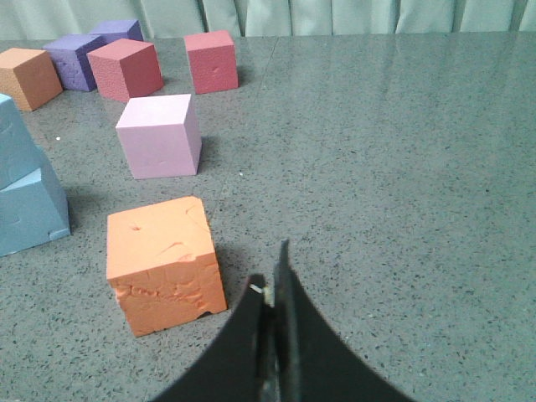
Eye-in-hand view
### A person facing toward the camera: which side of the block at (162, 271) is the orange cube at (28, 75) on for them, left or right?
Right

### If an outpainting tool extended the scene outward past the orange cube at (28, 75), away from the block at (162, 271), which border would grow, right or left?
Left

